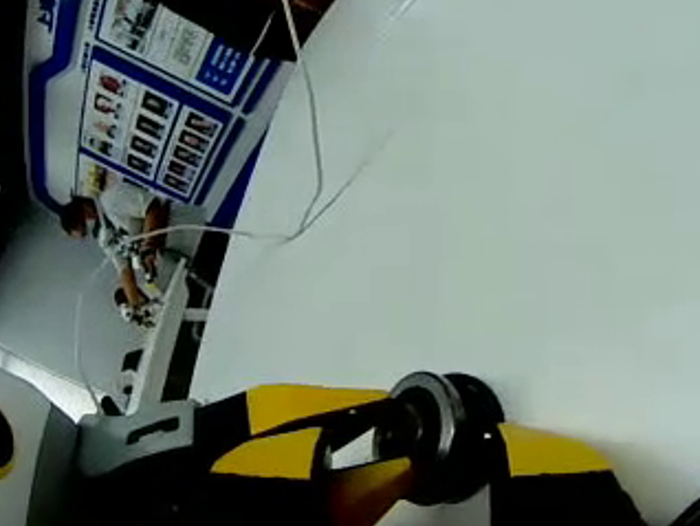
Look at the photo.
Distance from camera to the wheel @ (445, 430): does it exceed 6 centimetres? yes
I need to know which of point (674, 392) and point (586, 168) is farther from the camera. point (586, 168)
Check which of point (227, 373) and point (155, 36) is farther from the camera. point (155, 36)
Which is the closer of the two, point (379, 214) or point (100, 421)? point (100, 421)
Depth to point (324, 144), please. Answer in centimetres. 44.6 centimetres
